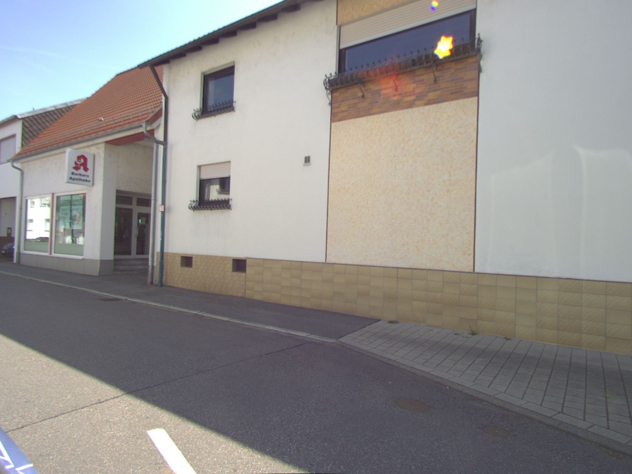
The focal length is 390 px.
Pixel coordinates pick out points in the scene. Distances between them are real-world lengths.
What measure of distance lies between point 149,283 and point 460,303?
379 inches

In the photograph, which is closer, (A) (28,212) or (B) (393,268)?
(B) (393,268)

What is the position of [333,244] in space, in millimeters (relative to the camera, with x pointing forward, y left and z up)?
(8803, -399, -163)

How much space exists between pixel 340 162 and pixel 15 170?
19909 mm

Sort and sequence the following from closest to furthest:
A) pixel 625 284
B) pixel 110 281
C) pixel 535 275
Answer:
pixel 625 284, pixel 535 275, pixel 110 281

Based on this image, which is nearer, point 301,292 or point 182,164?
point 301,292

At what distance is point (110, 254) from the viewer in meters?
15.1

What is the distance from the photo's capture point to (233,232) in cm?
1060

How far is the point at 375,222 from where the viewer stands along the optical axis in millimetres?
8217

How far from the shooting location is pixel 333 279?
343 inches

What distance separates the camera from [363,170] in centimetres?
840

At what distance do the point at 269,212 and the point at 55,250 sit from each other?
1275cm

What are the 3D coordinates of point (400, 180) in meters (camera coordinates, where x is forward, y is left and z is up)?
(7.94, -1.70, 1.09)

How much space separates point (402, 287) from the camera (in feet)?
25.6

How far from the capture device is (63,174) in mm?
16864

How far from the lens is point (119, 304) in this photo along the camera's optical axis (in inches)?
381

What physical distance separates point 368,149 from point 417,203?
5.16ft

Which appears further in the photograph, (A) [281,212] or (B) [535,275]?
(A) [281,212]

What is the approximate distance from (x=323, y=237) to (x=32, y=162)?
17.6m

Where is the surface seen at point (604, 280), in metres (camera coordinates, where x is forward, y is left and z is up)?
(6.00, -4.31, -0.63)

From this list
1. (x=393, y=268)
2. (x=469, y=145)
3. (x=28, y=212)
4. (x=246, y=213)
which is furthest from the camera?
(x=28, y=212)

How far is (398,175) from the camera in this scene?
26.1ft

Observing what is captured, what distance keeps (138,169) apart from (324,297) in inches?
439
